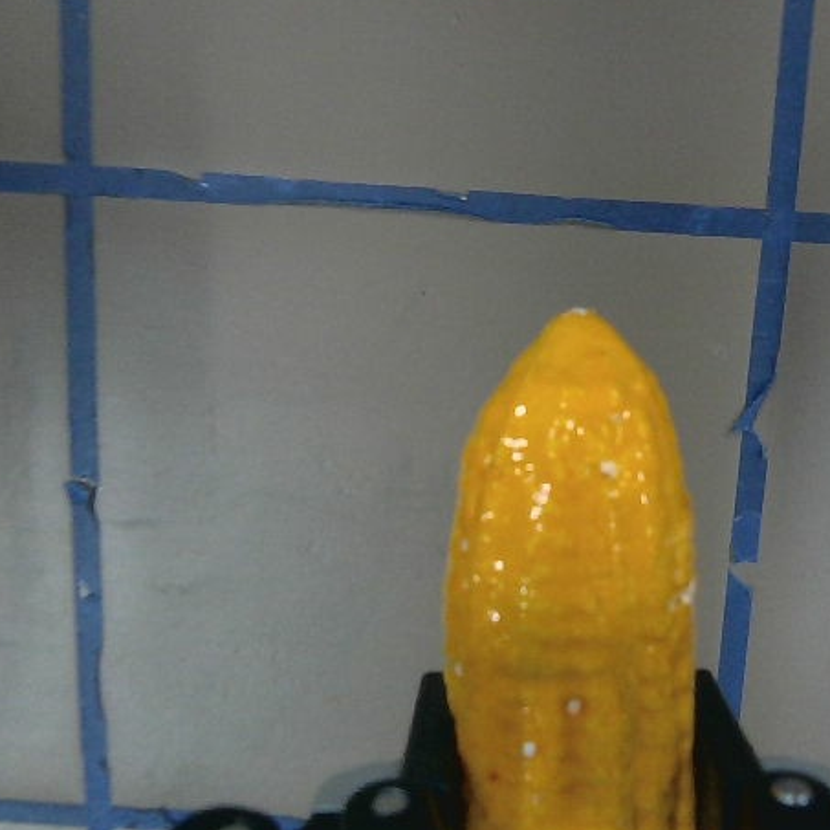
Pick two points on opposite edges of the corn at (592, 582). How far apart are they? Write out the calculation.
Physical size ≈ 3.9 cm
Edges: (447, 582), (695, 582)
Size in pixels = 695 - 447 = 248 px
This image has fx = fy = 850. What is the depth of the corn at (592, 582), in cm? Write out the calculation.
Depth = focal length × physical size / size in pixels = 850 × 3.9 / 248 = 13.4 cm
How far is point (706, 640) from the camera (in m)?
0.322
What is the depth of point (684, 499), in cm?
13.8
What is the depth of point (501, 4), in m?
0.285
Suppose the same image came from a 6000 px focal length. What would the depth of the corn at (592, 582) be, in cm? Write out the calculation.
Depth = focal length × physical size / size in pixels = 6000 × 3.9 / 248 = 94.4 cm
